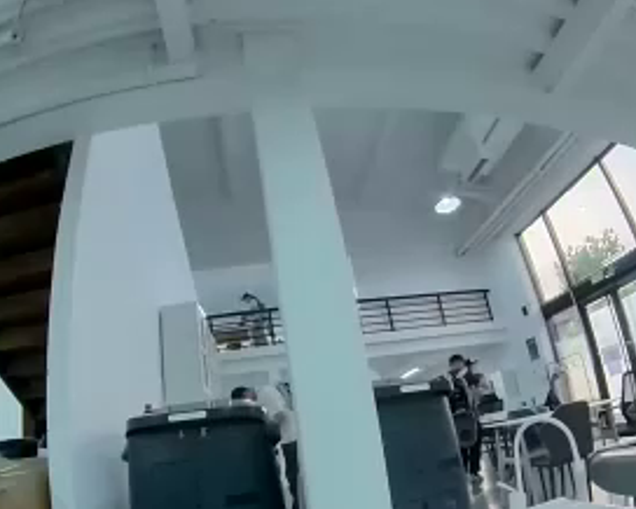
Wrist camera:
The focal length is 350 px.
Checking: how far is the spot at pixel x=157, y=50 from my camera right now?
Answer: 5 feet
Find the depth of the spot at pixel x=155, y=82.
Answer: 5 feet
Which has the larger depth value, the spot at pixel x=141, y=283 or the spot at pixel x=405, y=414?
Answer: the spot at pixel x=141, y=283
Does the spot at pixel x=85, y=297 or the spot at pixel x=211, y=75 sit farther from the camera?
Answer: the spot at pixel x=211, y=75
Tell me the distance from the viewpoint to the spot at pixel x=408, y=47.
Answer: 6 feet
